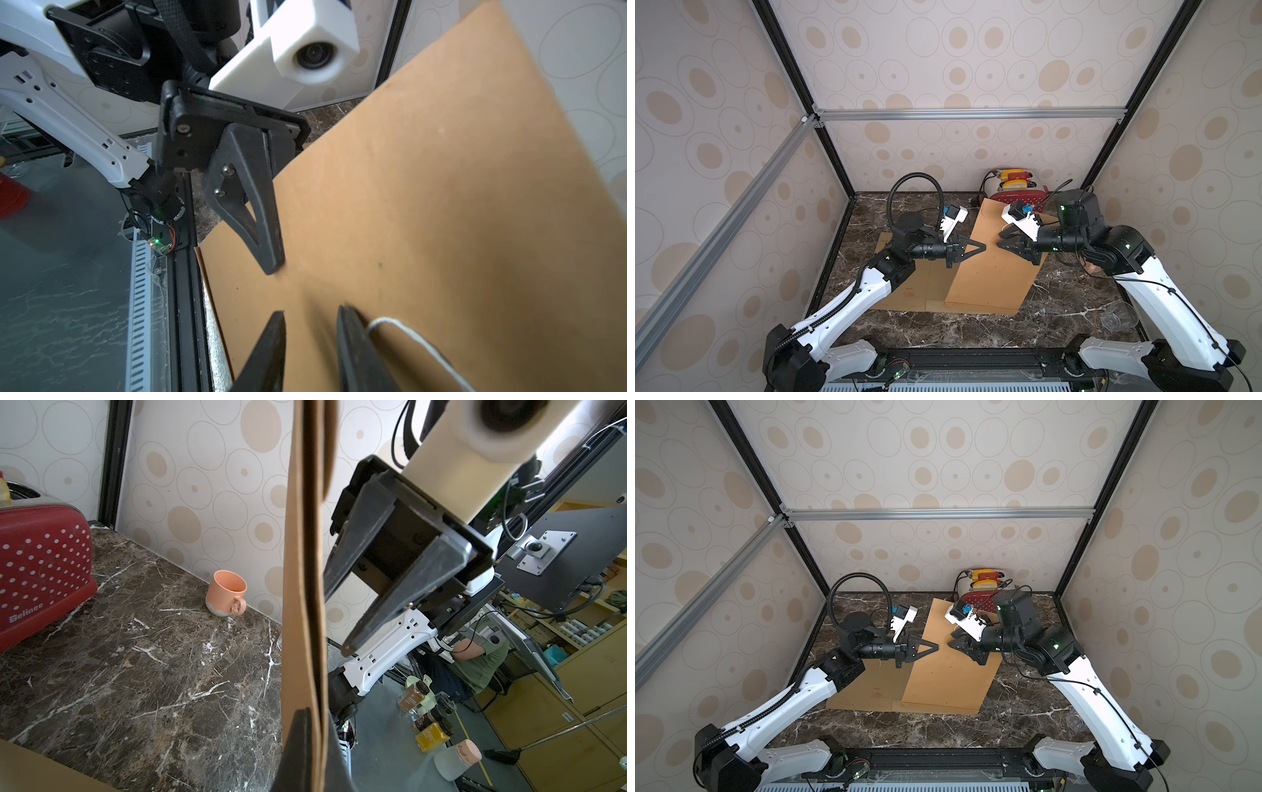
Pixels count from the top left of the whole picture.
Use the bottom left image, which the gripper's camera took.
Operator: How wide is the peach mug seen at column 226, row 594, for grasping purposes? Answer in centimetres.
Robot: roughly 10.3 cm
Operator: Please report the distance between the lens and the peach mug seen at column 226, row 594. Answer in centimetres.
Robot: roughly 56.0 cm
